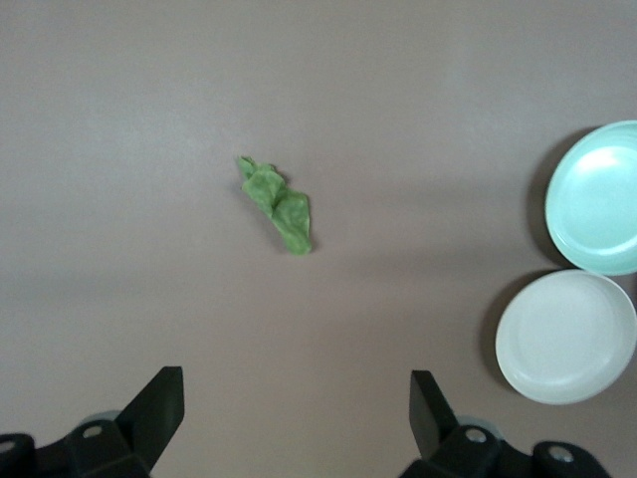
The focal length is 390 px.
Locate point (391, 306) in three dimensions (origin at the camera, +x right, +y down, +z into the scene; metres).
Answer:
(0.098, 0.088, 0.542)

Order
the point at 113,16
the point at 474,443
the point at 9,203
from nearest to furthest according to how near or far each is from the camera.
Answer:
the point at 474,443
the point at 113,16
the point at 9,203

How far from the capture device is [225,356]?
1.801ft

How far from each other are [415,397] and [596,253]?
0.515 m

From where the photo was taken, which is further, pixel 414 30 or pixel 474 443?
pixel 414 30

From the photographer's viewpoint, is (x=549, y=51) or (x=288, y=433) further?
(x=288, y=433)

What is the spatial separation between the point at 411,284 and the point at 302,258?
0.513 ft

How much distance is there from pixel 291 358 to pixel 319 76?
384 millimetres

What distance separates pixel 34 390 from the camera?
21.68 inches

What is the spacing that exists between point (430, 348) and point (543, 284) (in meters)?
0.179

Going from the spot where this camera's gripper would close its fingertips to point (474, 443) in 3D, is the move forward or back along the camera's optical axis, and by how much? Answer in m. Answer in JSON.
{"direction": "back", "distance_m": 0.064}

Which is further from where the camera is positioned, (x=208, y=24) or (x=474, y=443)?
(x=208, y=24)

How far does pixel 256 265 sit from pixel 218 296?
0.069 meters

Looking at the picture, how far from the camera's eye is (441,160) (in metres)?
0.506

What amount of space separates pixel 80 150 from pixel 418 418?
52.6 centimetres

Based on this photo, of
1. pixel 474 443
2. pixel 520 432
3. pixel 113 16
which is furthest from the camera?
pixel 520 432

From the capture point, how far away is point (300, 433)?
0.576 meters

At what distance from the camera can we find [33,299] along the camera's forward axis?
525mm

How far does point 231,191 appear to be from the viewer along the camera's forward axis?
0.507 m

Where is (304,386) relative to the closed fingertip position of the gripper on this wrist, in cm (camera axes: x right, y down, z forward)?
(-1.5, 14.7, 39.7)

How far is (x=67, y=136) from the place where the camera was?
486mm

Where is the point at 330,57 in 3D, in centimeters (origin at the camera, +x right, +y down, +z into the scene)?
(1.2, -23.1, 47.7)

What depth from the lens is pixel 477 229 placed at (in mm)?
525

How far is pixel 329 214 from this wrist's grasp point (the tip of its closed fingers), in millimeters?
366

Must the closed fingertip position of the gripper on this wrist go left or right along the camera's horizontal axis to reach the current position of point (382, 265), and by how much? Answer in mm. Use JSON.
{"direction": "right", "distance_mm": 94}

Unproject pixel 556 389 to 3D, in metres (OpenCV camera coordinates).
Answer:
(0.345, 0.215, 0.560)

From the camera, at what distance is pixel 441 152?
50.4 cm
